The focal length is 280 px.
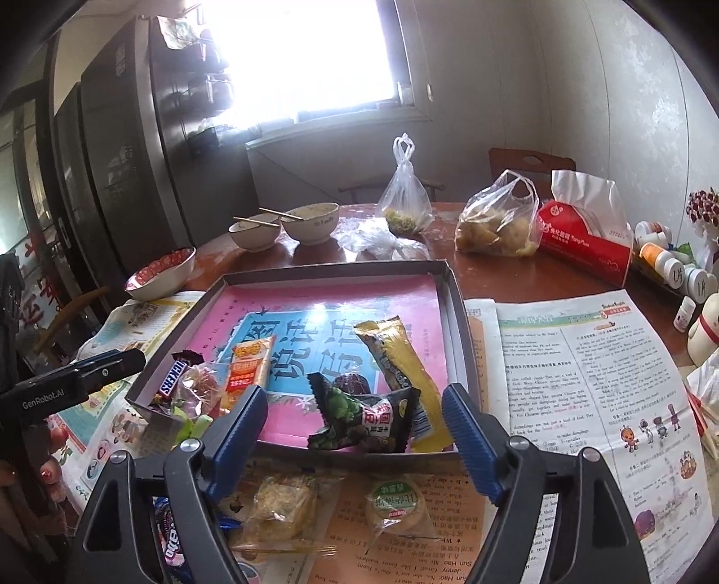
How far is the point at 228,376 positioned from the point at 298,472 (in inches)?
4.10

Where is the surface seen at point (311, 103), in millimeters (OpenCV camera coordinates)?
(-224, -1052, 1067)

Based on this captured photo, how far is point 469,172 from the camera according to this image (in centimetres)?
109.8

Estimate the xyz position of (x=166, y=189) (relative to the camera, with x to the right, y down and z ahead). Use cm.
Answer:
(-65.9, -43.3, 71.9)

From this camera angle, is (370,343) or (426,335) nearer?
(370,343)

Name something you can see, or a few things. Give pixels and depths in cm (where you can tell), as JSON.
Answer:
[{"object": "yellow packet", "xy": [396, 359], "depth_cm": 18.7}, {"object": "crumbly cake", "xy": [281, 505], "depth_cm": 12.4}, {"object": "shallow box tray", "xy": [454, 292], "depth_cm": 26.2}, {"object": "red tissue pack", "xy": [584, 234], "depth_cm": 29.8}, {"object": "blue packet", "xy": [168, 534]}, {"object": "orange packet", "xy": [250, 364], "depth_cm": 21.7}]

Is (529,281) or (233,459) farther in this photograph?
(529,281)

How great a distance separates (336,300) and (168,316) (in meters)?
0.288

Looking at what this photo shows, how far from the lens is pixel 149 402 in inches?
8.47

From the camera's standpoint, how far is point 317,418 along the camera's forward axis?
0.645ft

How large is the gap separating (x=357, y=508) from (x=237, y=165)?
4.536 feet

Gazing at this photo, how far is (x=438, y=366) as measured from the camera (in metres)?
0.217

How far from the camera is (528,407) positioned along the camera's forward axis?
0.595 feet

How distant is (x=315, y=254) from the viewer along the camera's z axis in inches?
18.38

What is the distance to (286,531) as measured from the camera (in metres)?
0.113

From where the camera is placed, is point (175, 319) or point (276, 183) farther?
point (276, 183)

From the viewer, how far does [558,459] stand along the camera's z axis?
0.062 meters

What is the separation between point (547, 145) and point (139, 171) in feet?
5.712
